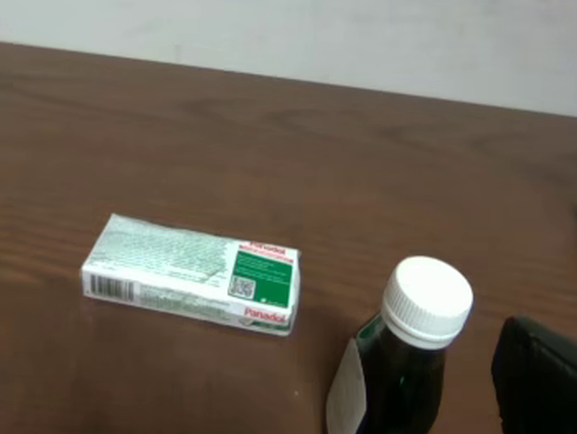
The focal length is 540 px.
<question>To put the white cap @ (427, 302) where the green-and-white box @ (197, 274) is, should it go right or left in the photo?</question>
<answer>left</answer>
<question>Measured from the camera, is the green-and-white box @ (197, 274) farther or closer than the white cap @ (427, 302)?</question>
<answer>farther</answer>
